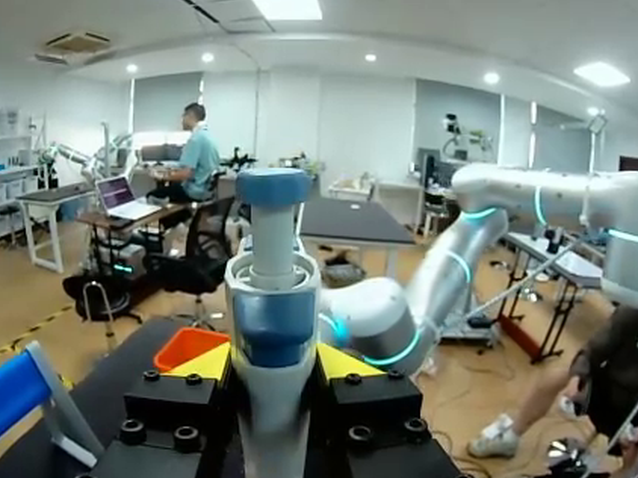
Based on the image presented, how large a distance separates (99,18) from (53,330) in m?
3.03

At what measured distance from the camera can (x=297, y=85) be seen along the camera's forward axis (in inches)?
185.96

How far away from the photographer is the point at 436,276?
54.1 centimetres

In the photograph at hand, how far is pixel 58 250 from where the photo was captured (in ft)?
7.69

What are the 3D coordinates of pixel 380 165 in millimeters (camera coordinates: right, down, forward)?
(1018, -1176, 5088)

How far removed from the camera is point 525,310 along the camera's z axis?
2658 mm

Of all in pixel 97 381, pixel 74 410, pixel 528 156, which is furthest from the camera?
pixel 528 156

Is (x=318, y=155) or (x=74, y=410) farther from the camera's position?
(x=318, y=155)

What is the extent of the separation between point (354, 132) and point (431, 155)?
1.31m

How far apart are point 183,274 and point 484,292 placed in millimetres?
2876

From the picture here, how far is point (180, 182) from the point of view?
97.40 inches

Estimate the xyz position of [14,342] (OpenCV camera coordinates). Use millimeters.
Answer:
(-2010, 756, 1345)

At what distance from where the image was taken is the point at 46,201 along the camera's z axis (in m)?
2.16

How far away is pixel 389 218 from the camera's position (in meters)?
2.42

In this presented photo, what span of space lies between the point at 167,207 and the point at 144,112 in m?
4.29

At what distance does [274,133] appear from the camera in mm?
4964

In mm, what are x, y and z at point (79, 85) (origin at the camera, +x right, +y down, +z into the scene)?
(-3997, -2642, 3872)

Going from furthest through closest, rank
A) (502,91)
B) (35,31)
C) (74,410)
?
(502,91)
(35,31)
(74,410)

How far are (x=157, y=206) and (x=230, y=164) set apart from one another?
2368 millimetres

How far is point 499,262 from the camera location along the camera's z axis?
396.1cm

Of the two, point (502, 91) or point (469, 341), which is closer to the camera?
point (469, 341)

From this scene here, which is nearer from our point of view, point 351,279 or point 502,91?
point 351,279

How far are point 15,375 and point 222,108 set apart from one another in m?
5.62
